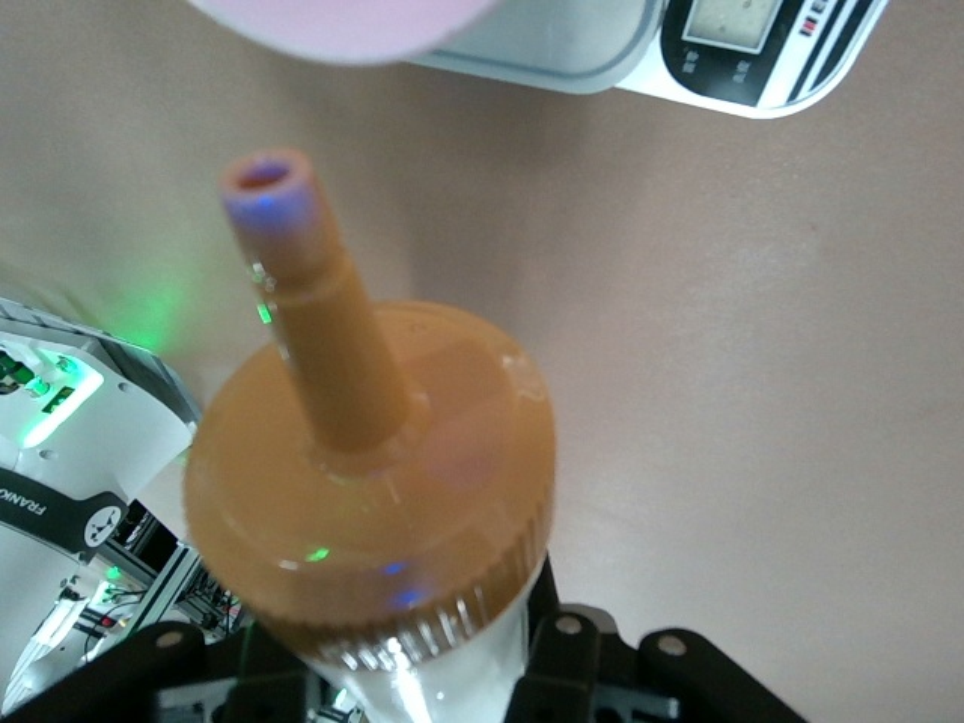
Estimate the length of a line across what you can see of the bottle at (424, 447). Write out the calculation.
Physical size ≈ 5.5 cm
Opposite edges: (203, 420), (553, 463)
Size in the image = √((553 − 203)² + (463 − 420)²) = 353 px
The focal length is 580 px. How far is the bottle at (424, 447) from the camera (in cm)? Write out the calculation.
Depth = focal length × physical size / size in the image = 580 × 5.5 / 353 = 9.0 cm
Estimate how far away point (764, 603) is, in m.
0.485
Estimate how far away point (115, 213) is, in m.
0.349
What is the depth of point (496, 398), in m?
0.090
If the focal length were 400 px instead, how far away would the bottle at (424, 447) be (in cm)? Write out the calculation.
Depth = focal length × physical size / size in the image = 400 × 5.5 / 353 = 6.2 cm
